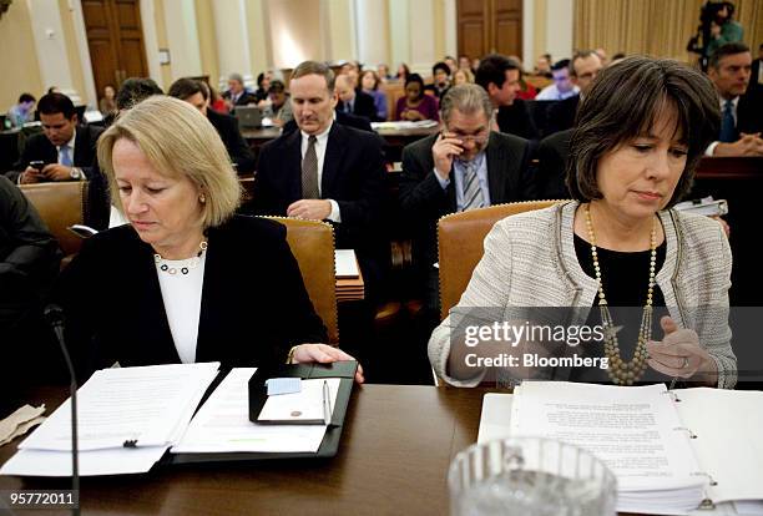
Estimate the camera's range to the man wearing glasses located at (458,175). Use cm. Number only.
362.5
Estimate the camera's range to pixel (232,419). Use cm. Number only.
175.4
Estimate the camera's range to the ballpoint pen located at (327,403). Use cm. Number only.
176.6
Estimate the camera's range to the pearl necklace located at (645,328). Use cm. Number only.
201.6
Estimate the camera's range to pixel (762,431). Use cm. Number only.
165.5
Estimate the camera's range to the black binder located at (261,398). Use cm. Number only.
179.7
